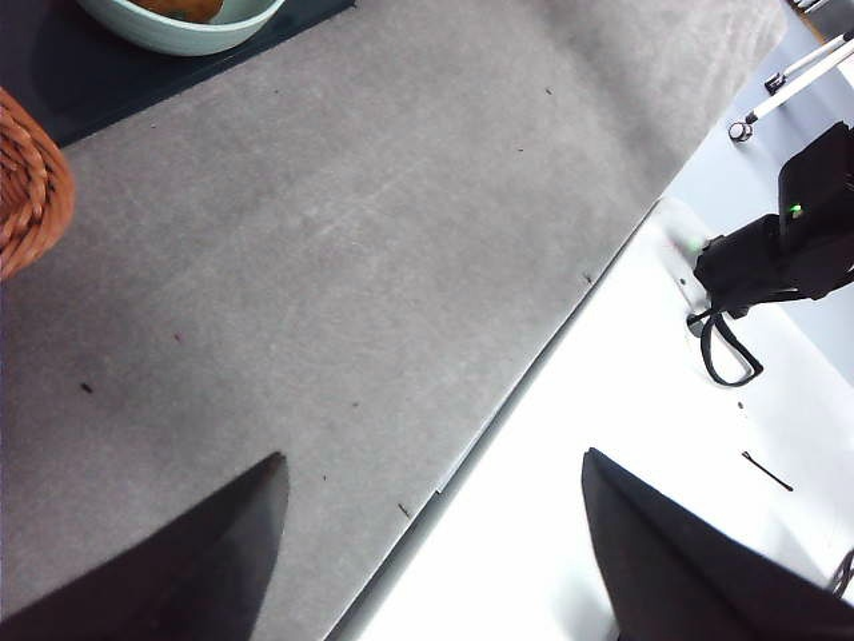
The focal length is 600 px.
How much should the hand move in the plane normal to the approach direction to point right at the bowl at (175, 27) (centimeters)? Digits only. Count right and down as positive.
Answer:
(-12.4, -10.0)
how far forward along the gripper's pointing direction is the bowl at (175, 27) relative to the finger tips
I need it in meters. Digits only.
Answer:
0.210
